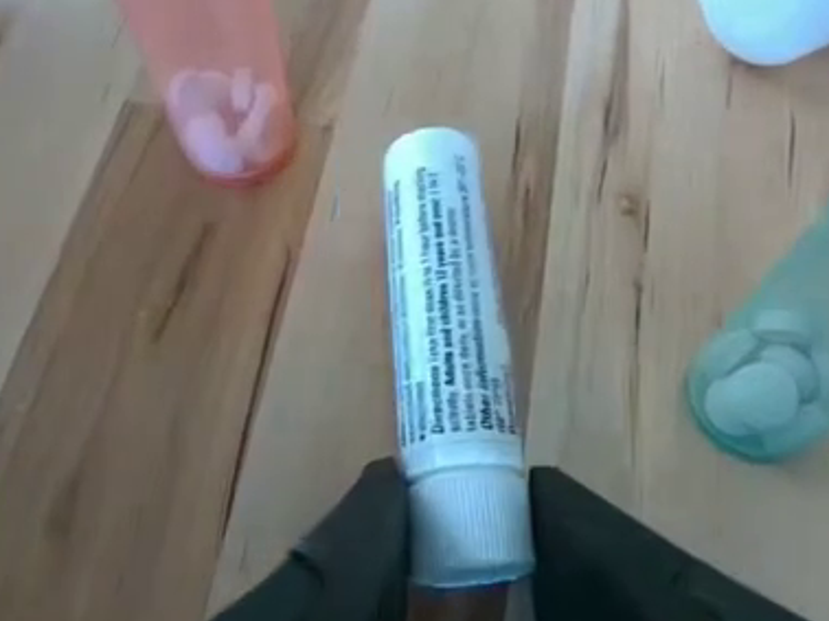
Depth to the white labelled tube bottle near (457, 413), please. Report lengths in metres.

Approximately 0.100 metres.

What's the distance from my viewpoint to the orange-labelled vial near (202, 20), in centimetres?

Somewhere near 10.5 centimetres.

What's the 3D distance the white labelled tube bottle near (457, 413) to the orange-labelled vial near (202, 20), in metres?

Just about 0.069 metres.

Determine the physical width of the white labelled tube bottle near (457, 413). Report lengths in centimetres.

About 1.7 centimetres.

